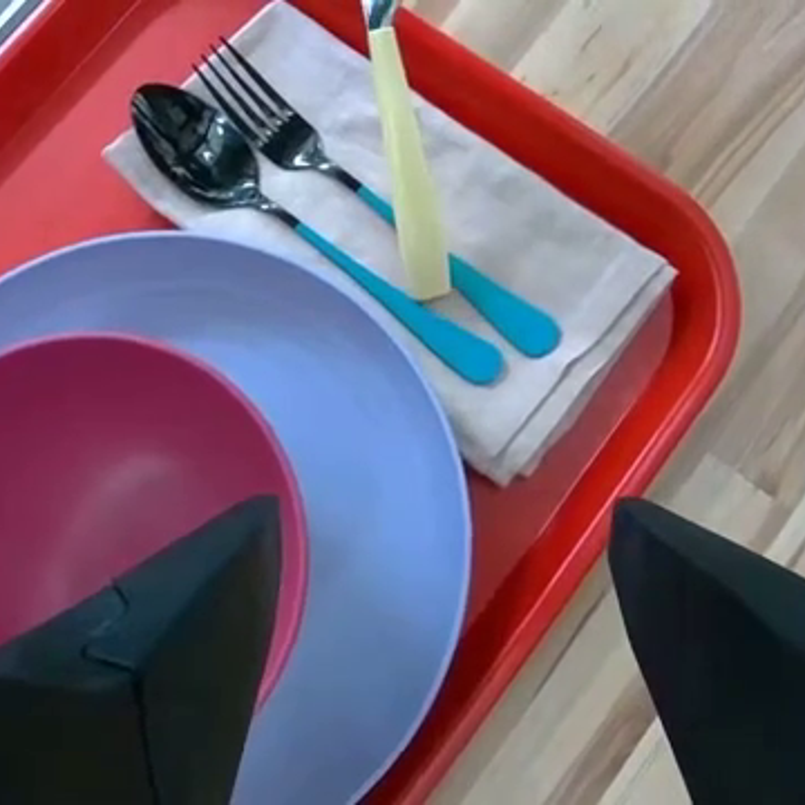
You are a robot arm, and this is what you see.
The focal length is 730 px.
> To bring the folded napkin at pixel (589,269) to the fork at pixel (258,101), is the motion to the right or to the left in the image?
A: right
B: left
B
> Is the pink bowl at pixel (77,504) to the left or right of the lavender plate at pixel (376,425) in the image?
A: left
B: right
A
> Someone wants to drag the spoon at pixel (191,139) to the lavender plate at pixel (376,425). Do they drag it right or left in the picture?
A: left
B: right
B
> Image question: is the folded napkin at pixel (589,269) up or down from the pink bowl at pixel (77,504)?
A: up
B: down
A
